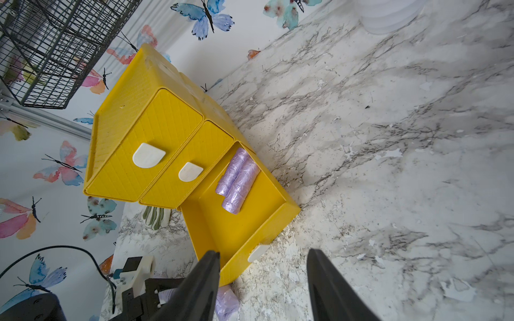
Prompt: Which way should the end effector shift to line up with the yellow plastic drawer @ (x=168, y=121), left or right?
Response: I'd say left.

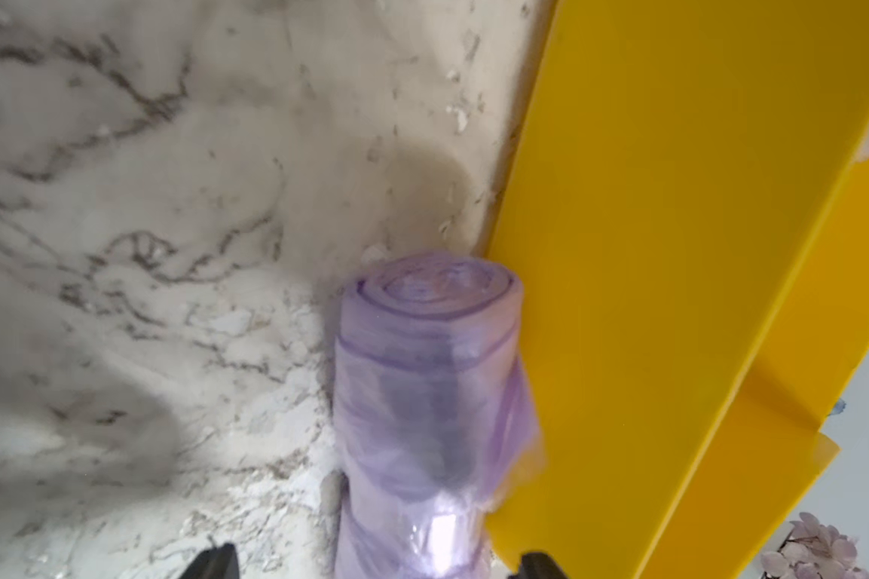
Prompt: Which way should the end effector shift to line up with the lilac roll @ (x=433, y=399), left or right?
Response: I'd say right.

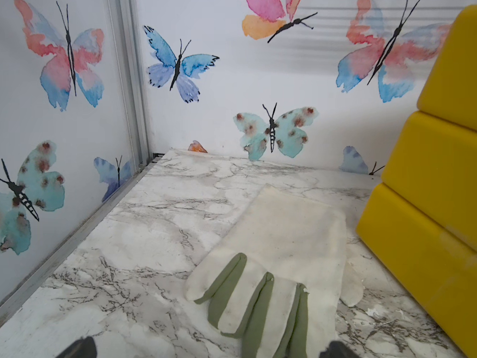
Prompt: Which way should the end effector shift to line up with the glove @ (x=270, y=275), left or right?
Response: I'd say right.

